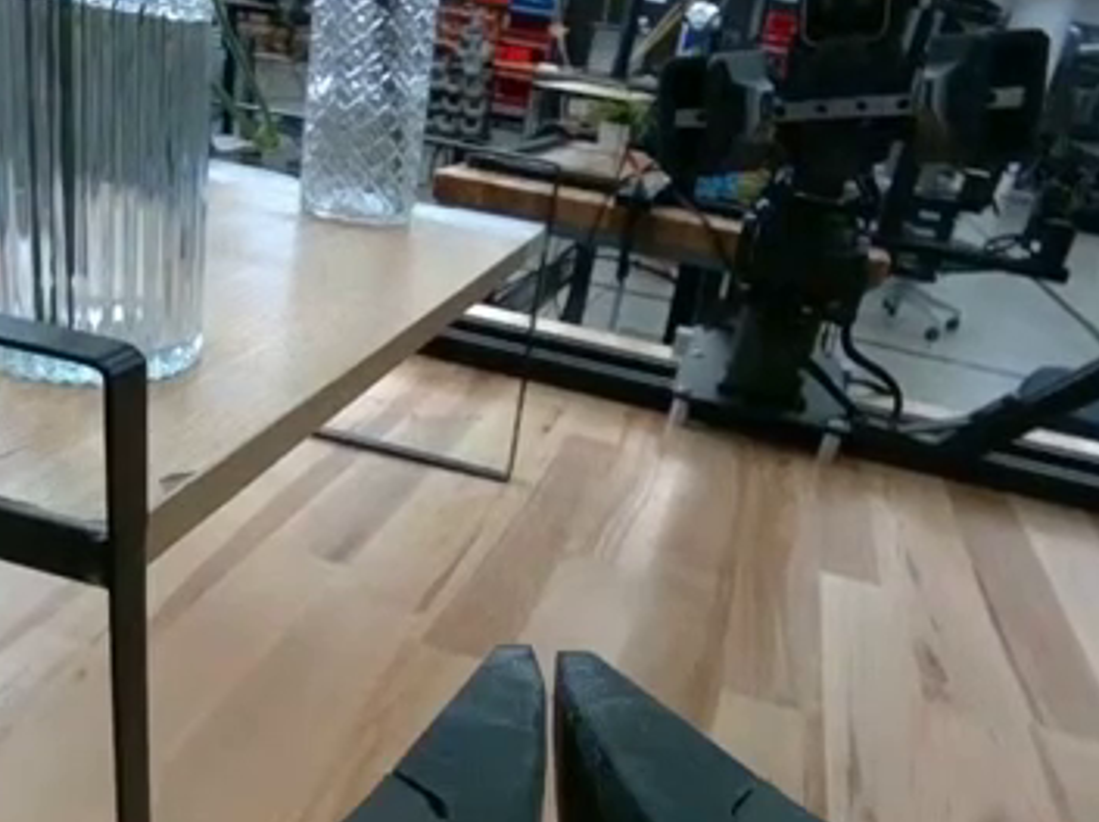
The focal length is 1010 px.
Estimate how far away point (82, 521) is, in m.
0.182
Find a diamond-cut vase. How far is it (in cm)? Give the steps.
Position in the image: (344, 116)
Endpoints: (310, 84), (428, 94)
Span in the image = sqrt((428 - 310)**2 + (94 - 84)**2) = 118 px
True span ~ 5.3 cm
Distance from the camera = focal length * true span / span in the image = 1010 * 5.3 / 118 = 45.4 cm
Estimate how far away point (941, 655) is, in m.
0.480
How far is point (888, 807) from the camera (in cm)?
37.6
